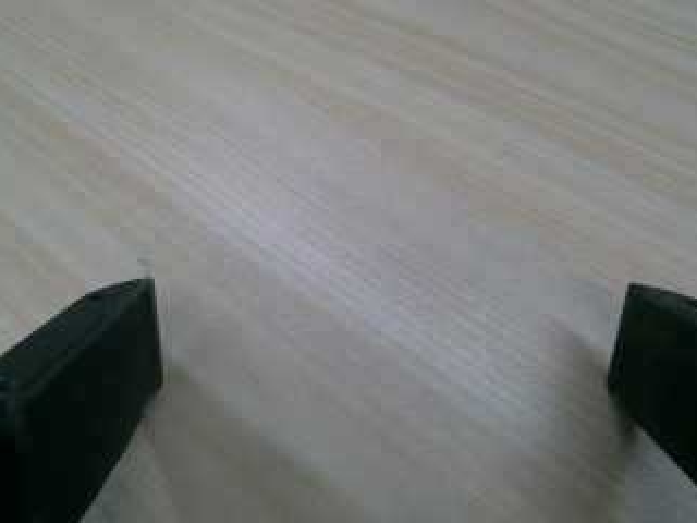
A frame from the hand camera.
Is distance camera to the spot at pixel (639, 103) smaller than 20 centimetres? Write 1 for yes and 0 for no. 1
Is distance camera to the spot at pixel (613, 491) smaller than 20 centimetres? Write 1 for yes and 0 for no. 1
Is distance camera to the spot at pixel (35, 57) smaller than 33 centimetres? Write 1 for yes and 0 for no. 1
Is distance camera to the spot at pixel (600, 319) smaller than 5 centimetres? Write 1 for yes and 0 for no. 0
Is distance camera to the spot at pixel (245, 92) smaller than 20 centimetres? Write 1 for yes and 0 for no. 1
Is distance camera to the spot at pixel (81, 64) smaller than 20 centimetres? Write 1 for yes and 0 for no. 1
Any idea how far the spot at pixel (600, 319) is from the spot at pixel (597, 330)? About 0.3 centimetres
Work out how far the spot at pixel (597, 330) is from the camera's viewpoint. About 10.4 centimetres
